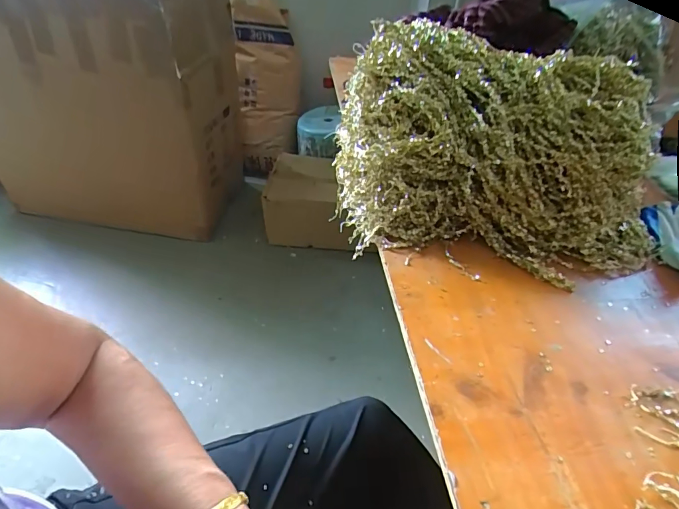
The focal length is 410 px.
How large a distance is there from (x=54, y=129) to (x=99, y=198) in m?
0.245

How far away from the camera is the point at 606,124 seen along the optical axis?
0.501 meters

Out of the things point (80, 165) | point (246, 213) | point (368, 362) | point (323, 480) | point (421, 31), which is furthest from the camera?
point (246, 213)

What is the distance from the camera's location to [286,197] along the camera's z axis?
1402mm

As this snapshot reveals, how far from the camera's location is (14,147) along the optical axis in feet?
3.817

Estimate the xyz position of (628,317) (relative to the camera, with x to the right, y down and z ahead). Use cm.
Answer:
(33.3, 7.2, 47.7)

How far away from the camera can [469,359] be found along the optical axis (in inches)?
16.59

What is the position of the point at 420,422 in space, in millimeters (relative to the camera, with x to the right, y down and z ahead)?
(183, 382, 940)

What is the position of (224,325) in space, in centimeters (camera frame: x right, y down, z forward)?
(-31.2, 19.2, 112.8)

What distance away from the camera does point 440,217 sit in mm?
549

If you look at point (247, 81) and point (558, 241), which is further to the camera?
point (247, 81)

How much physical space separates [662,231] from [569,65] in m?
0.267

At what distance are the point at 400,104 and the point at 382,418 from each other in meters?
0.410

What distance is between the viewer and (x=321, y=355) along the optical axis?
1.092m

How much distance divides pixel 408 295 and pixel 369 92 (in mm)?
276

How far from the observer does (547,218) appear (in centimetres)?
51.5

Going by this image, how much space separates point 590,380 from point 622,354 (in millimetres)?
58

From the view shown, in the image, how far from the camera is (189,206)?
4.278 feet

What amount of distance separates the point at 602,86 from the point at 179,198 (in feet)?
3.649

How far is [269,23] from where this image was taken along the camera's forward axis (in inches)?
58.02

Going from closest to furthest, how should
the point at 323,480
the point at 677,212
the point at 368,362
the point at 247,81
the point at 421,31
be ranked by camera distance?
the point at 323,480
the point at 421,31
the point at 677,212
the point at 368,362
the point at 247,81

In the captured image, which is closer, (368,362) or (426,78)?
(426,78)
